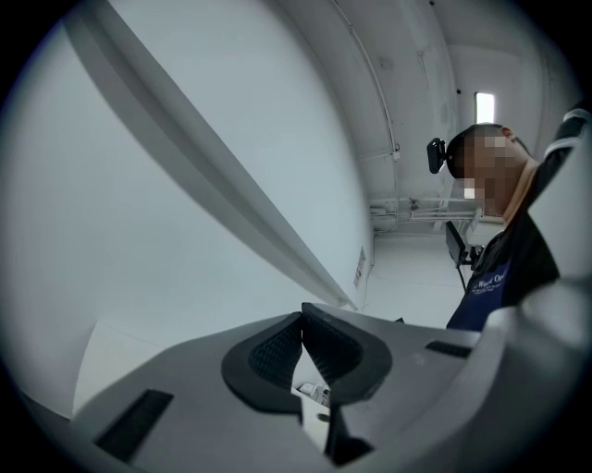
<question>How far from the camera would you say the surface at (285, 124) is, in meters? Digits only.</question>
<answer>0.572</answer>
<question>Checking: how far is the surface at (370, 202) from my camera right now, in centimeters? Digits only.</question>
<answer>219.4</answer>
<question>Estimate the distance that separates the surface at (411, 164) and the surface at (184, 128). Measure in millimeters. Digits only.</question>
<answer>2480</answer>
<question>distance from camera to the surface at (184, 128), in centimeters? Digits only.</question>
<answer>34.8</answer>
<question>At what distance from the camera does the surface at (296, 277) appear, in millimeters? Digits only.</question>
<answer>956</answer>
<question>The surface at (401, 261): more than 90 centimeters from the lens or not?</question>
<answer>Yes</answer>
